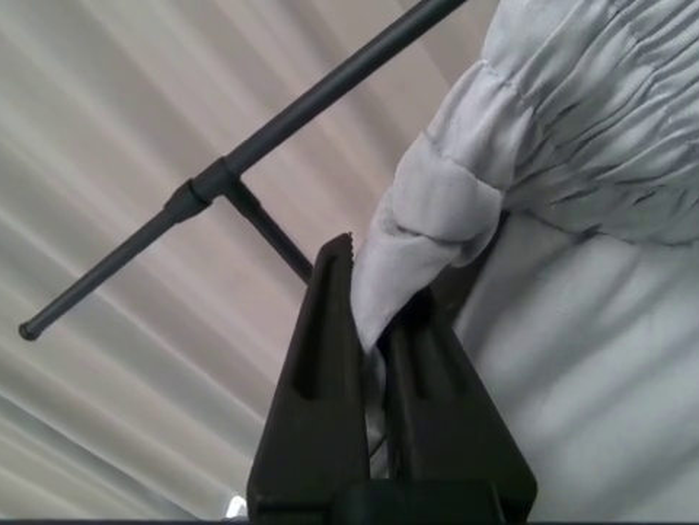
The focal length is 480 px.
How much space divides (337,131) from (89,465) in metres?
1.24

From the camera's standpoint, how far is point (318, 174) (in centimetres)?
111.2

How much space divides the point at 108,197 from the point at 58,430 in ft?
2.47

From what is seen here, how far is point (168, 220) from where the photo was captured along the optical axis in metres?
0.48

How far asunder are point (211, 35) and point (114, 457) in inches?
48.57

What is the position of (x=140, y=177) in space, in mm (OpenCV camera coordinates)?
(-475, -193, 1044)

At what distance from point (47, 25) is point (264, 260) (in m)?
0.66

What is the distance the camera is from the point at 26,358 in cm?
120.0

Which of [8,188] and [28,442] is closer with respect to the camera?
[8,188]

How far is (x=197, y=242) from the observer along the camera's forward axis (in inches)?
44.74

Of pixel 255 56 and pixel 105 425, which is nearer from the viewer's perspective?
pixel 255 56

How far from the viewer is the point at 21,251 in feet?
3.52

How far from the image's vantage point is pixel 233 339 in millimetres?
1287

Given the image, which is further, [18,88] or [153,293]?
[153,293]

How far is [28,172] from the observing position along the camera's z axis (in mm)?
1003

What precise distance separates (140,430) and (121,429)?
2.14 inches

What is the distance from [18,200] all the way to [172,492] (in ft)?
3.39

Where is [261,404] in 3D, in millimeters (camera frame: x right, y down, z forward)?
(-266, 424, 1399)

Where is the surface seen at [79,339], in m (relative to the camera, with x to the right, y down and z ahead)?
(-0.712, 0.202, 1.198)

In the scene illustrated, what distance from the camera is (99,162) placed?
1.01 meters

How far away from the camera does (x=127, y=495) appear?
4.846 feet
